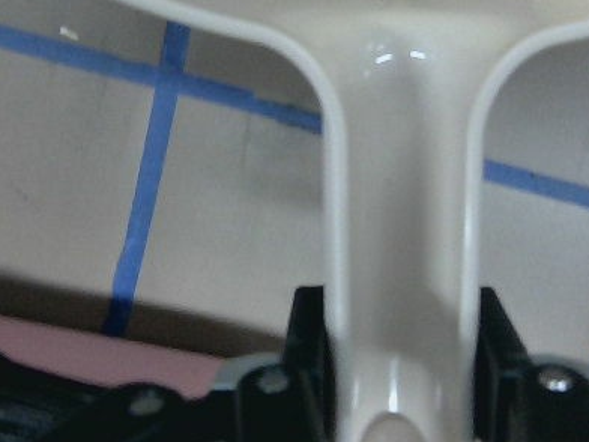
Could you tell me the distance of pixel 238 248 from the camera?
0.324 meters

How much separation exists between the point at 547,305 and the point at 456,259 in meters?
0.209

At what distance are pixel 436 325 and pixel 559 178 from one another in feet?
0.651

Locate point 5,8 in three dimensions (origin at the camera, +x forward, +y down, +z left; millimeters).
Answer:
(303, -92, 124)

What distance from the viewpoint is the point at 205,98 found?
308 mm

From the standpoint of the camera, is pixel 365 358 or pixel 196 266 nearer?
pixel 365 358

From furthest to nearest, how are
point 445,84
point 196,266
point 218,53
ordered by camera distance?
point 196,266 → point 218,53 → point 445,84

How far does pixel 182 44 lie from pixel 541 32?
0.648 ft

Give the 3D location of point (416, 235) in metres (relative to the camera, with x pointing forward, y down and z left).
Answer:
(0.144, 0.003, -0.026)

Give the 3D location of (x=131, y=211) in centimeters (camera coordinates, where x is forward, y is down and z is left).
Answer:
(32.0, -0.5, 7.3)

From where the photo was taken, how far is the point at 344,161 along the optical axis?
0.461 ft

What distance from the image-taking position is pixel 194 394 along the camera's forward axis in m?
0.316

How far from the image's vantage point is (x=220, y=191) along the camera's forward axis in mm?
318

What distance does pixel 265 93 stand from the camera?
0.307 meters

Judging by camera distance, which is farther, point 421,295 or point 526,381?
point 421,295

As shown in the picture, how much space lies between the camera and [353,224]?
143 millimetres

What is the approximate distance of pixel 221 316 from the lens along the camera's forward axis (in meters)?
0.332

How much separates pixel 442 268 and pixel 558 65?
0.649 ft

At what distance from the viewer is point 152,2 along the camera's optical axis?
0.453 feet

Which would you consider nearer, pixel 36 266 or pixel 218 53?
pixel 218 53

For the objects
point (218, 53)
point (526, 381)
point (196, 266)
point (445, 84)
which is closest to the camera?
point (526, 381)

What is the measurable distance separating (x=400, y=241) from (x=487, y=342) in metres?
0.028

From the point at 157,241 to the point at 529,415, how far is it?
0.805 feet
